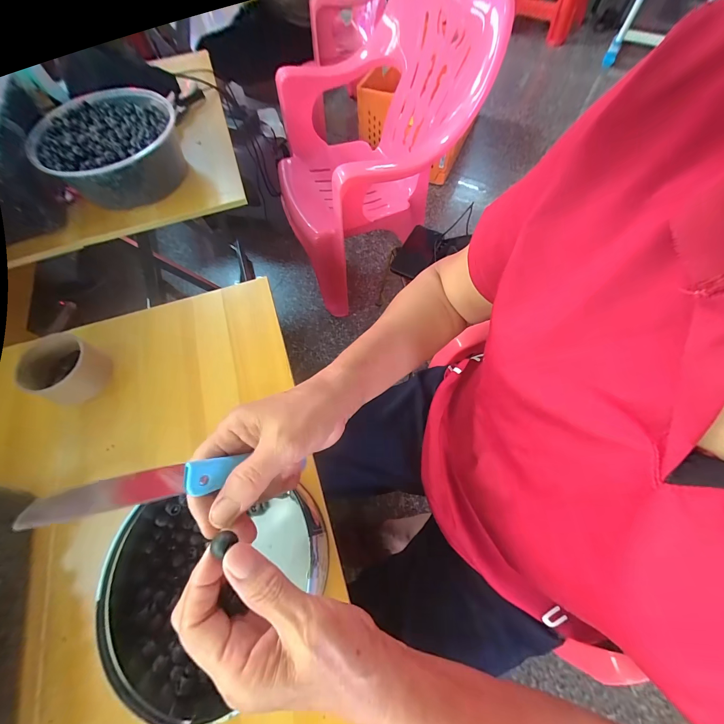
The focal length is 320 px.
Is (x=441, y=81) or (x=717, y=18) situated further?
(x=441, y=81)

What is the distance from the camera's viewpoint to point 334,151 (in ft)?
3.368

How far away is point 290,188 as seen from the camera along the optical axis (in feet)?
3.050

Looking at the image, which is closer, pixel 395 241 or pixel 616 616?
pixel 616 616

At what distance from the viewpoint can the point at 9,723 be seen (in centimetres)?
28.1

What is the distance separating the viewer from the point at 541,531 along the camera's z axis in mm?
233

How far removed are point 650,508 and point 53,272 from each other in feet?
5.057

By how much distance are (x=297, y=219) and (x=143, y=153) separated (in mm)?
454

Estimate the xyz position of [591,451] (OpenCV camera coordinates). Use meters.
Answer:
(0.135, 0.052, 0.185)

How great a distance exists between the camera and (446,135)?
66.8 cm

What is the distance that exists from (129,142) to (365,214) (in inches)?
22.04

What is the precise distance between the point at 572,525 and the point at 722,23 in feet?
0.857

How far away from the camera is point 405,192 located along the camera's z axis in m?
0.848

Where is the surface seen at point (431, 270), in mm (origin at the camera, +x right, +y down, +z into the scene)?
(80, -106, 365)

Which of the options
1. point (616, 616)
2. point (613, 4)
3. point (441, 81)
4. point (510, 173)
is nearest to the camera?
point (616, 616)

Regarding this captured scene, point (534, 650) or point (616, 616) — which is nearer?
point (616, 616)

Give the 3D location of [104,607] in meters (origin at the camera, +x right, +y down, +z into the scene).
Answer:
(-0.217, 0.207, 0.266)

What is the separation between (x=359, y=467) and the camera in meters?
0.481

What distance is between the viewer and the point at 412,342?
0.333 m

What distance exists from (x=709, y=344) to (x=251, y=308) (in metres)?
0.475

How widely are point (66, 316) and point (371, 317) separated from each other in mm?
1124

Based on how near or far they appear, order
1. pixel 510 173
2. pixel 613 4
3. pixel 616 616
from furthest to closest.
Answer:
pixel 613 4 > pixel 510 173 > pixel 616 616

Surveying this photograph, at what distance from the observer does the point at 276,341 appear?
1.492 feet
